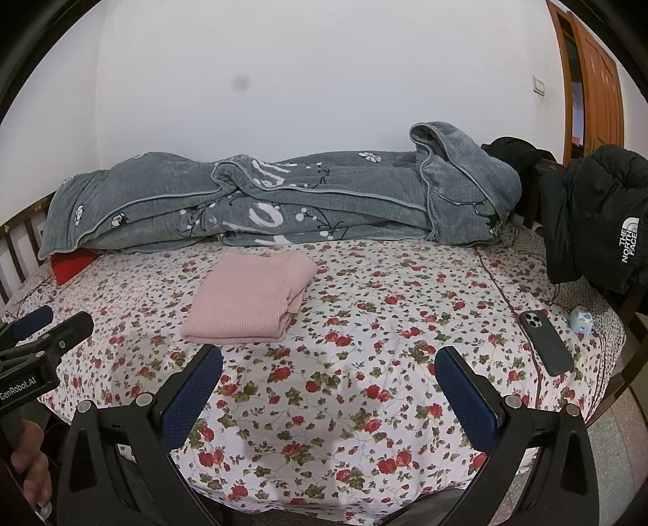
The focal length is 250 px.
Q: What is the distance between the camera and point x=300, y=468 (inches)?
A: Approximately 8.9 inches.
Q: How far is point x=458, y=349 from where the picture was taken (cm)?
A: Approximately 31.9 centimeters.
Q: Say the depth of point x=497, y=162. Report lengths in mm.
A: Approximately 566 millimeters.
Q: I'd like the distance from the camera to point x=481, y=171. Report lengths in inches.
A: Approximately 22.1 inches.
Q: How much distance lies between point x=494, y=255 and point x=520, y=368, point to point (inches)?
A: Approximately 16.1 inches.
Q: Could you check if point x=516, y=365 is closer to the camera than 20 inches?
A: Yep.
